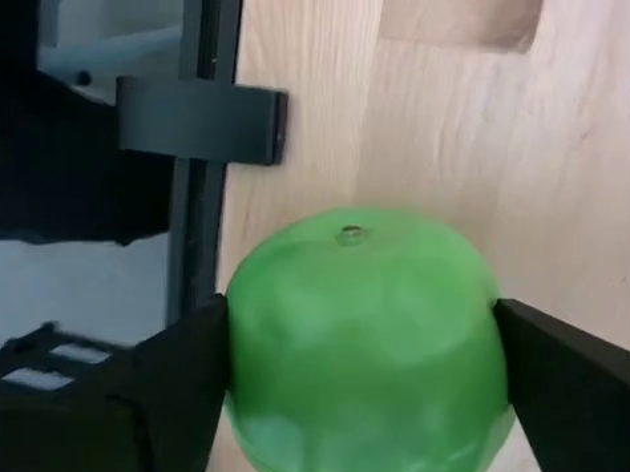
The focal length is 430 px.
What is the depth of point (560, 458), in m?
0.08
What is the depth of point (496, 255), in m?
0.11
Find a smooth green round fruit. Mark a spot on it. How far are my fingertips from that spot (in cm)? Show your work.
Where the fingertips would meet: pixel (360, 313), depth ≈ 10.9 cm
Smooth green round fruit: pixel (367, 398), depth ≈ 8.1 cm
Ahead = object depth - fingertip depth = 8.1 - 10.9 = -2.8 cm
Right of the fingertips ≈ -0.1 cm
Down from the fingertips ≈ 1.1 cm
Distance = √(ahead² + right² + down²) = √((-2.8)² + (-0.1)² + 1.1²) = 3.0 cm
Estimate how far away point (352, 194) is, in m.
0.11
